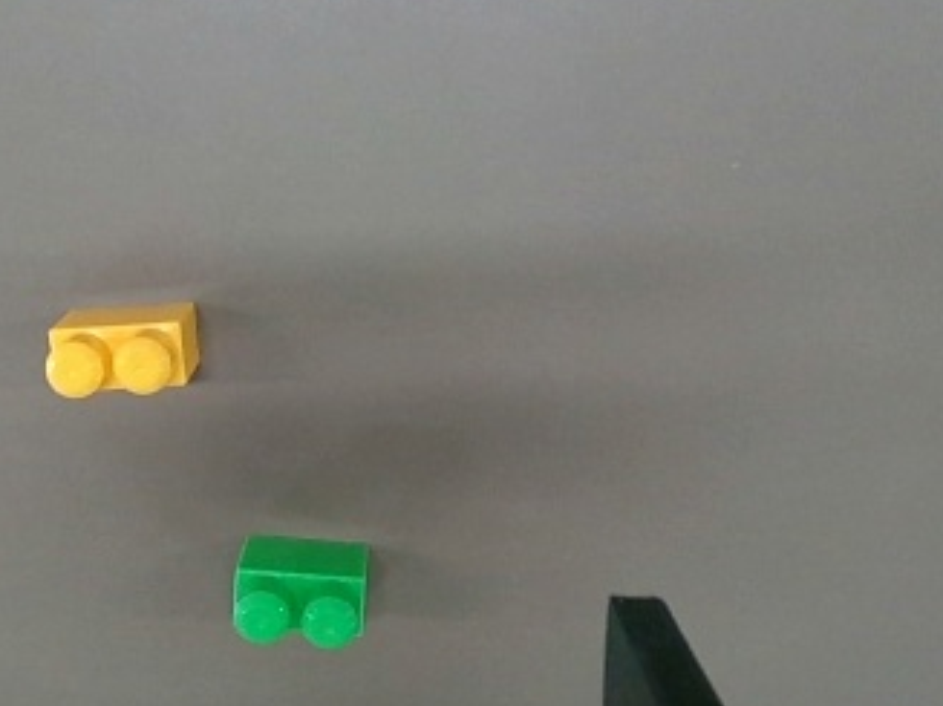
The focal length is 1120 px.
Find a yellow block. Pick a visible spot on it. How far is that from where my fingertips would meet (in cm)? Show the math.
Where the fingertips would meet: pixel (282, 622), depth: about 16.4 cm
Yellow block: pixel (102, 347), depth: about 51.7 cm
Ahead = object depth - fingertip depth = 51.7 - 16.4 = 35.3 cm
Right of the fingertips: about -10.5 cm
Down from the fingertips: about 0.6 cm
Distance = sqrt(ahead^2 + right^2 + down^2) = sqrt(35.3^2 + (-10.5)^2 + 0.6^2) = 36.8 cm
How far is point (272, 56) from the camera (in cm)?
53.3
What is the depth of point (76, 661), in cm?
59.2
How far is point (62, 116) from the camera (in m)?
0.54
